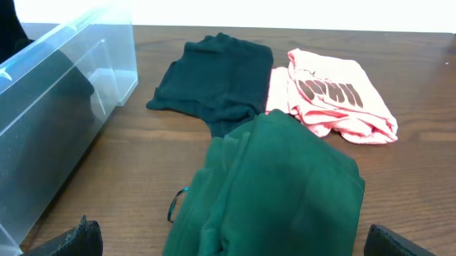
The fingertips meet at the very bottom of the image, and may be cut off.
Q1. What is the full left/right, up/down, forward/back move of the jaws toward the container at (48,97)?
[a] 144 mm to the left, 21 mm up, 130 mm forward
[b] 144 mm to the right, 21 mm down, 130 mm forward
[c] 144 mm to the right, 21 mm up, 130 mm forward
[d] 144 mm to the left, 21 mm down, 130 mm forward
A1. [a] 144 mm to the left, 21 mm up, 130 mm forward

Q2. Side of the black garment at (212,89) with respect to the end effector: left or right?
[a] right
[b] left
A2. [b] left

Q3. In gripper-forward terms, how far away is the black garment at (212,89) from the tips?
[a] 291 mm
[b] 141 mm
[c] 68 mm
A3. [a] 291 mm

